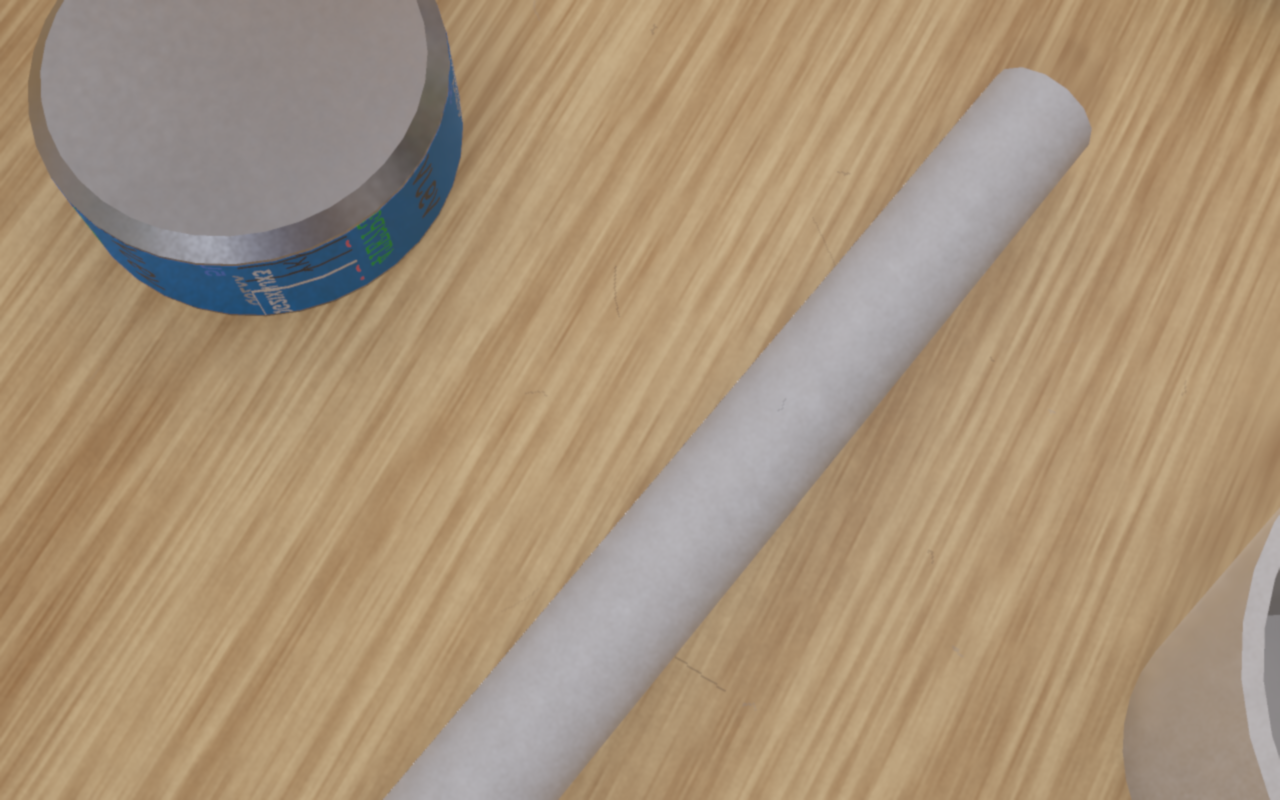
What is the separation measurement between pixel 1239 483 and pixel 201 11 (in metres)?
0.234

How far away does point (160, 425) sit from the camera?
30.8 cm

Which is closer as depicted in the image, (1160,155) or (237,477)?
(237,477)

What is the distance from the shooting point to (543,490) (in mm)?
305

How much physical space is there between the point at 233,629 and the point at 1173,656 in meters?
0.177

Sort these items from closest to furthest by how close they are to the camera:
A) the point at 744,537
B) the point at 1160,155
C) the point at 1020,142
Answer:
the point at 744,537, the point at 1020,142, the point at 1160,155

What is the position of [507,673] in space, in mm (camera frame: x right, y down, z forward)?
(-24, 50, 271)

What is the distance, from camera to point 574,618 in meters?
0.272

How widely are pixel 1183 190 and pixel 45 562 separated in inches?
10.05

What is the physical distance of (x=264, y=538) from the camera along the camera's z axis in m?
0.301

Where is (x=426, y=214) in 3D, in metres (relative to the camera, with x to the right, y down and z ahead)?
(-0.045, -0.039, 0.313)

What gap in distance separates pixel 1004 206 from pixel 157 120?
17.0cm

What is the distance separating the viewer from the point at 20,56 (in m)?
0.336

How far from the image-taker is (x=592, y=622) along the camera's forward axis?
0.271 metres

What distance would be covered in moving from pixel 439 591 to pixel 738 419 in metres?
0.070

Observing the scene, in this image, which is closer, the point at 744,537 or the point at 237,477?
the point at 744,537

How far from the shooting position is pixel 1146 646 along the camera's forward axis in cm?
29.6

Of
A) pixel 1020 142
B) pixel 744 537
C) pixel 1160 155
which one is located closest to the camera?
pixel 744 537

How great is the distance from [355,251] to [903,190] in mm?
113

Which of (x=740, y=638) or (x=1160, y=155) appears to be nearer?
(x=740, y=638)

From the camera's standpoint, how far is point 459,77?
33.6 centimetres

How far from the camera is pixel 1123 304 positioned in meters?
0.320

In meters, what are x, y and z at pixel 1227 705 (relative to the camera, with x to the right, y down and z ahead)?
(0.083, 0.043, 0.210)
